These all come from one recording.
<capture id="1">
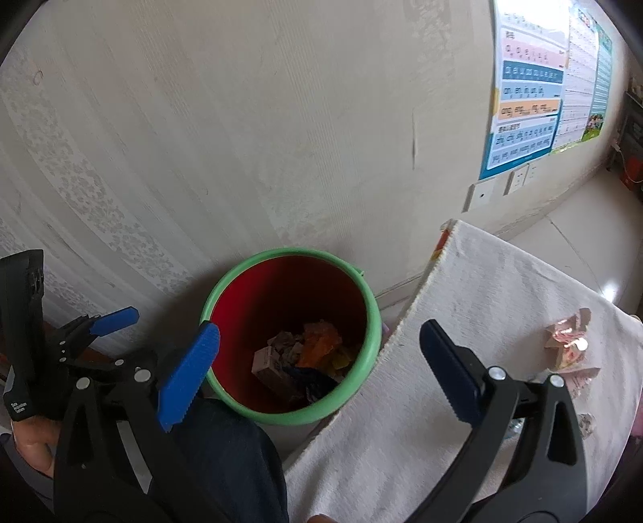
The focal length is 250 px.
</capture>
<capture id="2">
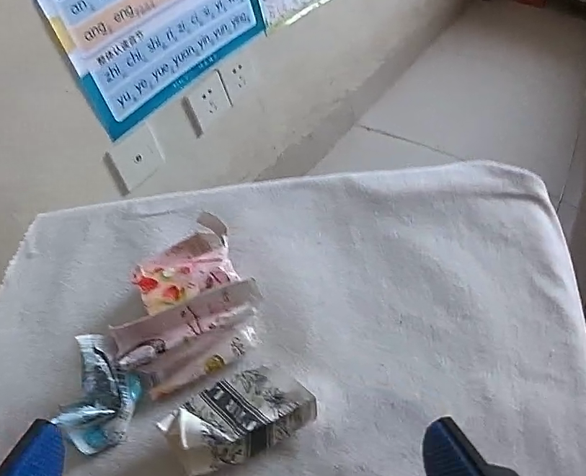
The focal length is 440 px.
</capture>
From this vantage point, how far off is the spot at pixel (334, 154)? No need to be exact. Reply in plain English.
I'd estimate 45 inches.

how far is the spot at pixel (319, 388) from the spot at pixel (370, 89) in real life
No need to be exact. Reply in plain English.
Looks like 44 inches.

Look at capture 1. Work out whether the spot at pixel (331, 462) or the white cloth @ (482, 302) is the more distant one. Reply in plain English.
The white cloth @ (482, 302), I'd say.

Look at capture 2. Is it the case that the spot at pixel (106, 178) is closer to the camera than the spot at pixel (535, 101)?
Yes

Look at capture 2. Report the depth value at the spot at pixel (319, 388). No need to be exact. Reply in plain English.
The camera is 11 inches from the spot at pixel (319, 388).

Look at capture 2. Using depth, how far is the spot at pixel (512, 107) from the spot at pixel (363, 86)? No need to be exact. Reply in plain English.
It's about 18 inches.

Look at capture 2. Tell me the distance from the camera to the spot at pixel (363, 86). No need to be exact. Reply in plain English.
It's 47 inches away.

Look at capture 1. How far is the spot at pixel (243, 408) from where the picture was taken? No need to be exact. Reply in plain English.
Approximately 9 inches.

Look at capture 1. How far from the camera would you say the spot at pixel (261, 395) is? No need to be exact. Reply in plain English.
It's 14 inches away.

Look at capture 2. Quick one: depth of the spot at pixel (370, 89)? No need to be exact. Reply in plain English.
It's roughly 48 inches from the lens.

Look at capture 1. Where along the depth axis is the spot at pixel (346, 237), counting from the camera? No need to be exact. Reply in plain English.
Depth: 18 inches.

